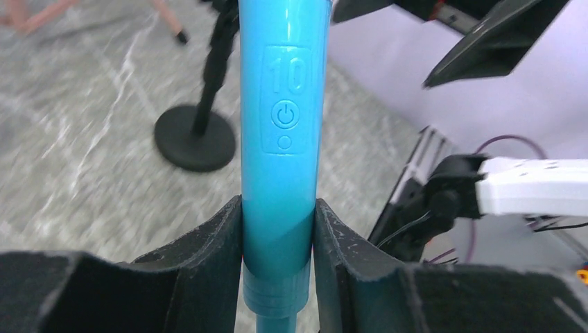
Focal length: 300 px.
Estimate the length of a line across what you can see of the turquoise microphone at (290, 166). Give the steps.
True size ≈ 3.0 cm
Endpoints: (242, 166), (317, 166)
Size in the image = 317 − 242 = 75 px
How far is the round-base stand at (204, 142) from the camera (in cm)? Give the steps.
True size ≈ 10.6 cm
Endpoints: (155, 125), (234, 153)
Size in the image = √((234 − 155)² + (153 − 125)²) = 84 px
Depth = focal length × true size / size in the image = 300 × 10.6 / 84 = 37.9 cm
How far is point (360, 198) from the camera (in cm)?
48.1
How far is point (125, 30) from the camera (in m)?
0.467
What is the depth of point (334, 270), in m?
0.071
